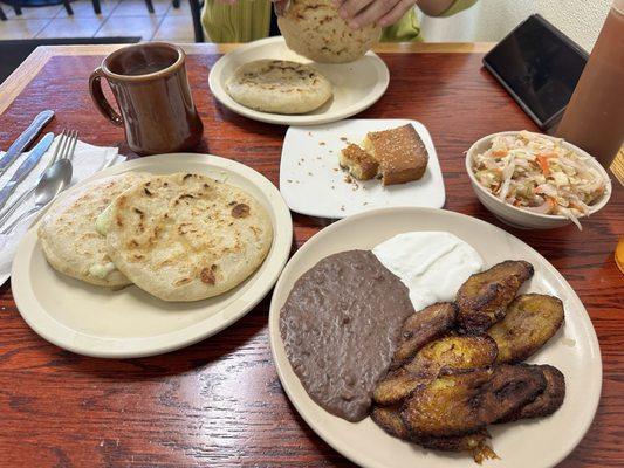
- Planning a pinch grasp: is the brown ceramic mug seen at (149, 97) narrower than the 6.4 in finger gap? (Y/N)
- Y.
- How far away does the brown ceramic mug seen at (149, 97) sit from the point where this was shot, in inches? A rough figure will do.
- 21 in.
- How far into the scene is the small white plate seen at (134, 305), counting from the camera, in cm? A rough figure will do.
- 46 cm.
